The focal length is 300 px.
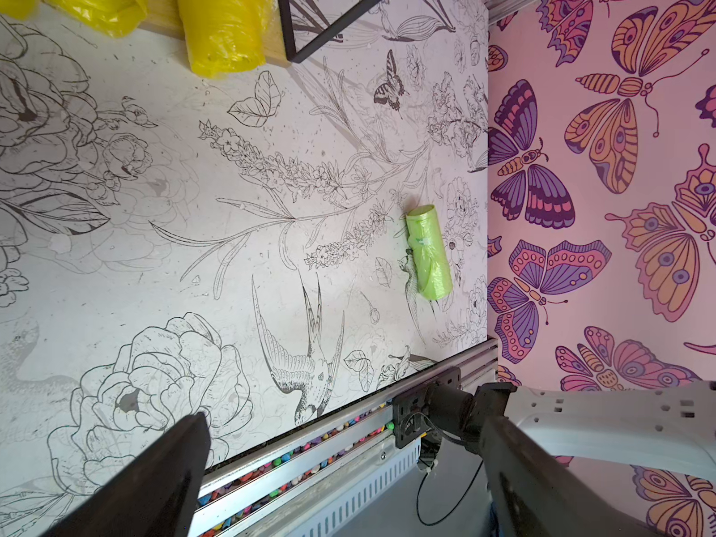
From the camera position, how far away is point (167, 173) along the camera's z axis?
0.770 ft

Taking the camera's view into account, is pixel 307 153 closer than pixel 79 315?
No

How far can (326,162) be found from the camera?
0.353 meters

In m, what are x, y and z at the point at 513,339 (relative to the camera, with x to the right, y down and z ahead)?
(0.367, 0.158, 0.730)

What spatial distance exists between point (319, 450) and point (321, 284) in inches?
7.03

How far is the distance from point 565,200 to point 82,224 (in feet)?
2.553

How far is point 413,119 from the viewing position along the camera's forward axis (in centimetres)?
48.6

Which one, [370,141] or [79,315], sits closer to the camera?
[79,315]

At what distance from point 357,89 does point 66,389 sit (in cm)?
40.3

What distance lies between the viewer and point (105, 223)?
0.208 meters

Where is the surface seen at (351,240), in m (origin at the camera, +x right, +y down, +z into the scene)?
(-0.009, -0.034, 0.385)

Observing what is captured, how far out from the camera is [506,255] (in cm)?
73.5

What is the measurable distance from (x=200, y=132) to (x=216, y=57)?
5.9cm

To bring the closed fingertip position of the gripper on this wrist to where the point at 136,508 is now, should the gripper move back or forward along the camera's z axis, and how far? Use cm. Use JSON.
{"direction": "back", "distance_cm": 3.3}

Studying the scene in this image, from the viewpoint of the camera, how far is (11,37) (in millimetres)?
173

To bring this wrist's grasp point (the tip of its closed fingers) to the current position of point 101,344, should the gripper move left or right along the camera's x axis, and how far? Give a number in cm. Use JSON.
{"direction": "left", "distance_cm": 17.8}

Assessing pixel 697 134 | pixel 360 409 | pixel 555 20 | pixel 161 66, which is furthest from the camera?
pixel 555 20

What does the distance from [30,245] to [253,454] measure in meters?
0.241

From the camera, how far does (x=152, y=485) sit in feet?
0.223

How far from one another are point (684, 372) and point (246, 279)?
0.729m

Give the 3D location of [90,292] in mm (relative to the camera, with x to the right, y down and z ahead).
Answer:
(-185, 16, 202)

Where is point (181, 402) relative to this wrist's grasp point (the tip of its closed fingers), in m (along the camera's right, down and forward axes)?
(-0.142, 0.054, 0.150)

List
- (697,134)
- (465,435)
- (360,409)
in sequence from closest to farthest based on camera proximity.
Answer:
(360,409)
(465,435)
(697,134)

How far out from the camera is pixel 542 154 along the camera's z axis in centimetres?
67.6

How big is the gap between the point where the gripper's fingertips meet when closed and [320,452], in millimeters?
298

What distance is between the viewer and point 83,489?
0.202 m

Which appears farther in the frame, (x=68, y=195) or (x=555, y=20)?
(x=555, y=20)
